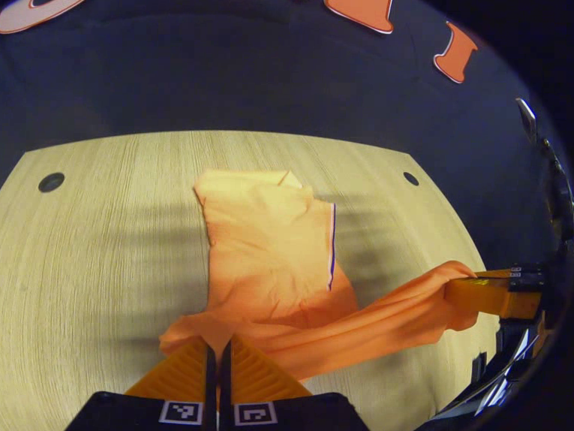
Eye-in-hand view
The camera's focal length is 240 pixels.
[INFO] the wooden desk at x=76, y=278/the point at x=169, y=59 closer to camera: wooden desk at x=76, y=278
[INFO] dist the shirt at x=267, y=255 to the wooden desk at x=76, y=278 (inches): 10.3
[INFO] the point at x=318, y=217 to the point at x=389, y=114 dist (inches): 16.0
[INFO] camera-nearest of the point at x=318, y=217 and the shirt at x=267, y=255: shirt at x=267, y=255
[INFO] distance camera to the point at x=259, y=299 (inches): 10.4
[INFO] closest between the point at x=389, y=114 and the point at x=46, y=99: point at x=46, y=99
[INFO] range the point at x=46, y=99 to the point at x=259, y=299 (inches): 22.5
